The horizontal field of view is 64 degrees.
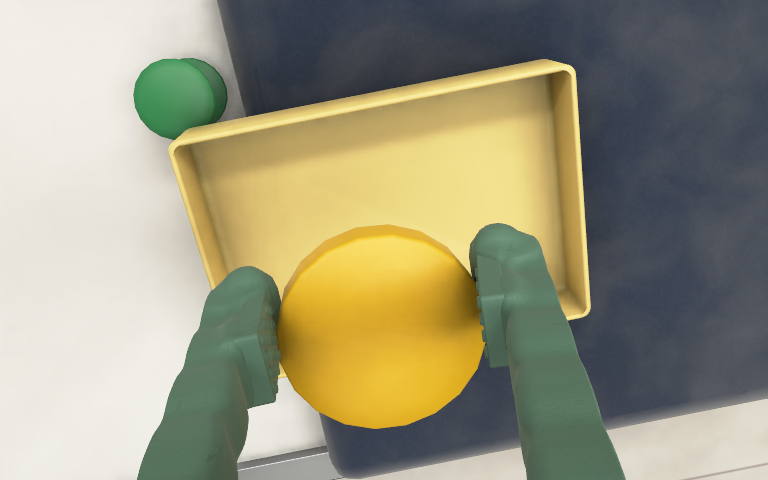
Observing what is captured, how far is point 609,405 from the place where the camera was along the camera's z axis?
15.73 inches

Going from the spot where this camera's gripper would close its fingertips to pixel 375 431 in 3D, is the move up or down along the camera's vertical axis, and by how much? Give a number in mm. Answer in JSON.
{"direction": "down", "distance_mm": 108}

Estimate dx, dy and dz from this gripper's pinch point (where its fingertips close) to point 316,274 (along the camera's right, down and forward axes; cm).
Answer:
(-1.5, -0.5, -1.8)

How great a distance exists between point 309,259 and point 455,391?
54 mm

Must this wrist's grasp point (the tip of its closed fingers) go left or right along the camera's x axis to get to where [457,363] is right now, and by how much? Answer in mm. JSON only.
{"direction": "right", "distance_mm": 22}

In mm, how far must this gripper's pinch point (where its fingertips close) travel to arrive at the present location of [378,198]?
177

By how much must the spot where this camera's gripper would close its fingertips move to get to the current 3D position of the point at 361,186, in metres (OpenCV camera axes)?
(-0.010, -0.043, 0.170)

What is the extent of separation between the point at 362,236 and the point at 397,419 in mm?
52

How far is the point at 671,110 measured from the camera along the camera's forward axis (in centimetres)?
35.1

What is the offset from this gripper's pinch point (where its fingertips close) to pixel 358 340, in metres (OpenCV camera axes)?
(-0.004, 0.012, -0.014)

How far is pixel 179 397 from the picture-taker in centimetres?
11.9

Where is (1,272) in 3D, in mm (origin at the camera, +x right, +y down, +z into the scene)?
(-242, 21, 391)

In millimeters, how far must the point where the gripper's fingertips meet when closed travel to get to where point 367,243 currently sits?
23

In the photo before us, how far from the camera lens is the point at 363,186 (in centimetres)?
34.3

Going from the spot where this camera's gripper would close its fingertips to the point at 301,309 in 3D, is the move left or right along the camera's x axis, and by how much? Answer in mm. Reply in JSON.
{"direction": "left", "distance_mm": 19}

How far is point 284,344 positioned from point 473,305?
0.164 feet

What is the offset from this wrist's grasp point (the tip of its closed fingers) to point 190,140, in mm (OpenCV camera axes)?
(-90, -61, 122)

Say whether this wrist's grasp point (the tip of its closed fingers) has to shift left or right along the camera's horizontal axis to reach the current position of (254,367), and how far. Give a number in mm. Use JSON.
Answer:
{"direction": "left", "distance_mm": 27}

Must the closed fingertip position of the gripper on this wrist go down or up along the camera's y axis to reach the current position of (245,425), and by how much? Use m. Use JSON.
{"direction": "down", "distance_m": 0.024}

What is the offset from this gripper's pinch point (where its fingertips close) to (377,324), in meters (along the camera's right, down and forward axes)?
(0.000, 0.008, -0.015)
